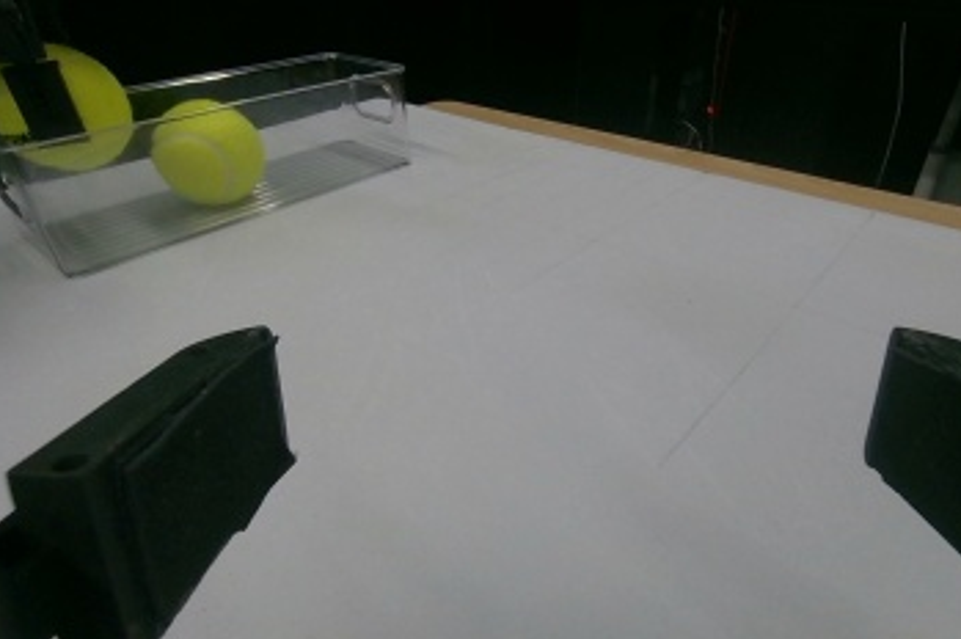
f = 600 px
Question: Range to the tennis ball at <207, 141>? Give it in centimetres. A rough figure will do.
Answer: 35 cm, roughly.

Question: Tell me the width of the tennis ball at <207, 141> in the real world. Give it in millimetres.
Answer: Close to 63 mm.

